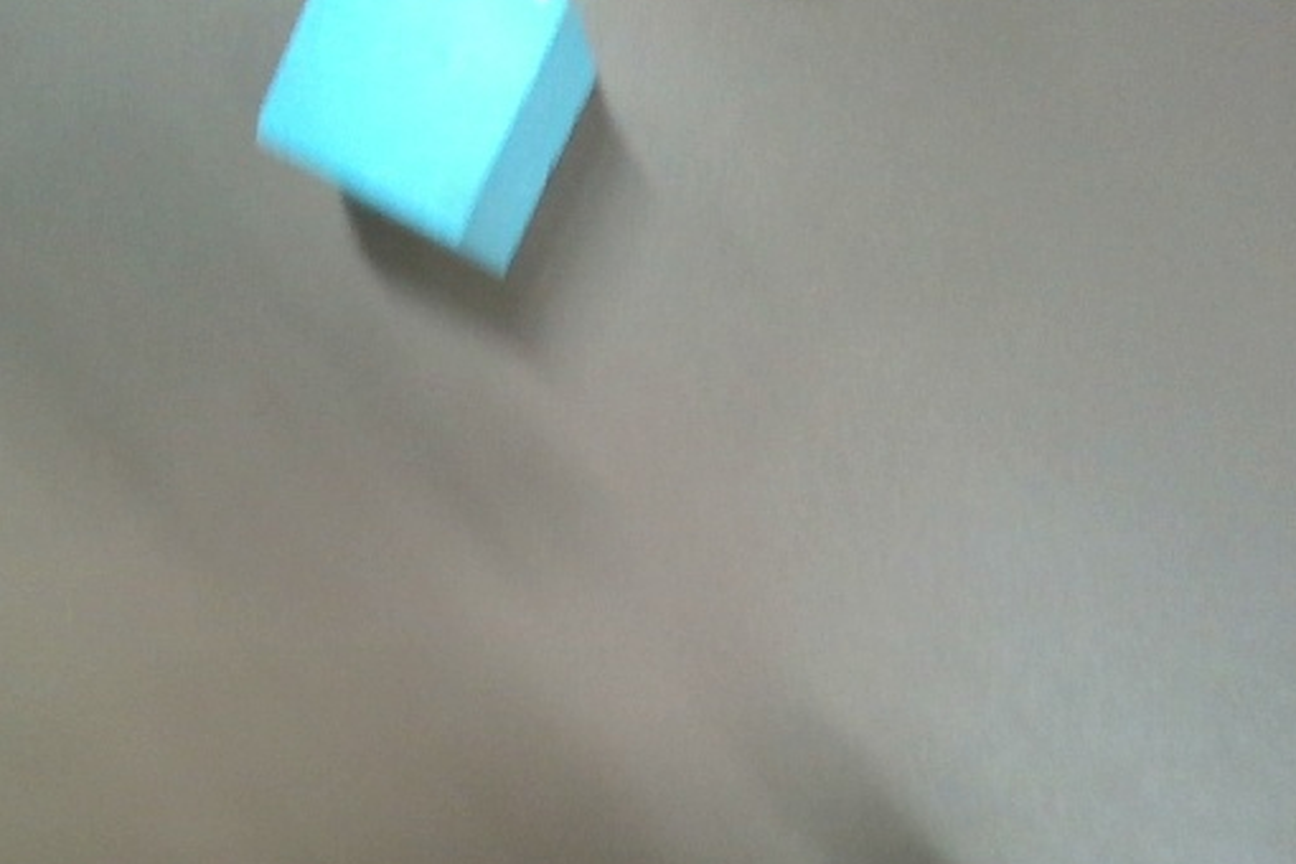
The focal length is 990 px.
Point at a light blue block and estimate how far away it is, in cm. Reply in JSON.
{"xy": [430, 90], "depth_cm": 23.2}
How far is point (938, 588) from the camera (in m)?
0.29
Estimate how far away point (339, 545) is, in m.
0.32
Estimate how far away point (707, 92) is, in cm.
27.9
